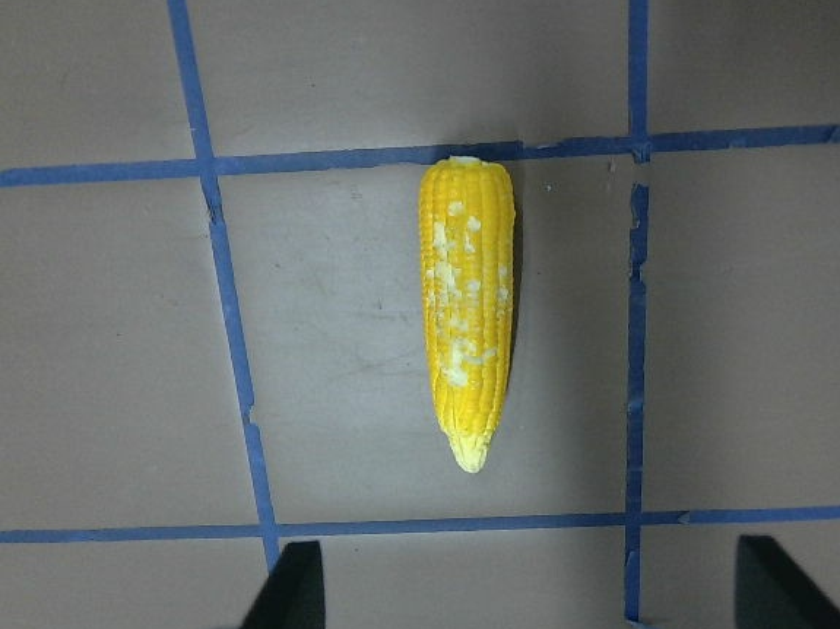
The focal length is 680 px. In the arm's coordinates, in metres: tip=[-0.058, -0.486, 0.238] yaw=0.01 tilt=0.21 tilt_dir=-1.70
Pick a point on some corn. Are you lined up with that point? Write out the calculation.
Corn: pixel (468, 326)
Where the gripper would land: (505, 300)
Offset right in the picture ≈ -0.019 m
Offset up in the picture ≈ -0.013 m
Picture right, in the arm's axes = (cos(yaw), sin(yaw)) = (cos(0.01), sin(0.01)) = (1.000, 0.010)
Picture up, in the arm's axes = (-sin(yaw), cos(yaw)) = (-0.010, 1.000)
Move = offset right · picture right + offset up · picture up = -0.019 · (1.000, 0.010) + (-0.013) · (-0.010, 1.000) = (-0.019, -0.013) m
Goal = tip + move = (-0.058, -0.486) + (-0.019, -0.013) = (-0.077, -0.499) m
Distance to move = √((-0.019)² + (-0.013)²) = 0.023 m
Lined up (within 0.02 m)? 0.023 ≥ 0.02, so no
